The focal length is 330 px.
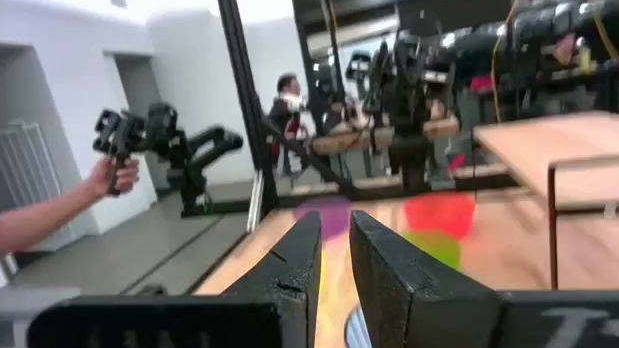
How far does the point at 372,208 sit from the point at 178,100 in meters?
3.553

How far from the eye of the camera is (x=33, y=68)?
2860 millimetres

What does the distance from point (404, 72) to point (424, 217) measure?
258 millimetres

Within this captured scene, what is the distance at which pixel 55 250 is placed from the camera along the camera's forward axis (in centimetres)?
318.2

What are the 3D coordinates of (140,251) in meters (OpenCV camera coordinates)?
(-1.414, 0.649, 2.717)

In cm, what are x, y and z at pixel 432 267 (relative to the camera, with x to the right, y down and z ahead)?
(2.6, 2.0, 6.8)

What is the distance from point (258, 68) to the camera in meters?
3.630

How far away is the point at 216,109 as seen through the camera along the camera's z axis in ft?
11.971

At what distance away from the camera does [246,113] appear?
0.781m

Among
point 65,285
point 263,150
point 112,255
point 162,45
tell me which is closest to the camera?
point 263,150

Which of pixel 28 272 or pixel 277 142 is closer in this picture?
pixel 277 142

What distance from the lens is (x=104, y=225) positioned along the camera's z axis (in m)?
3.300

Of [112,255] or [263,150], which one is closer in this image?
[263,150]

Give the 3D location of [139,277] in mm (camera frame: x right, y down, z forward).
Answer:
(-1176, 716, 2244)

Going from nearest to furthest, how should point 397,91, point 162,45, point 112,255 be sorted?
point 397,91, point 112,255, point 162,45

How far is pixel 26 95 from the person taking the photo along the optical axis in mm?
2933

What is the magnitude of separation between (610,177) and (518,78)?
2.828m

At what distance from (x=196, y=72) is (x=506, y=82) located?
9.993 ft

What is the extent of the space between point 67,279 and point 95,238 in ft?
2.916

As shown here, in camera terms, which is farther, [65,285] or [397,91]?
[65,285]

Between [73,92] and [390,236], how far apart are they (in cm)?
380.3

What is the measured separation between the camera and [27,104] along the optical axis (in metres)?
2.953

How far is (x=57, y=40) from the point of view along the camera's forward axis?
9.620ft
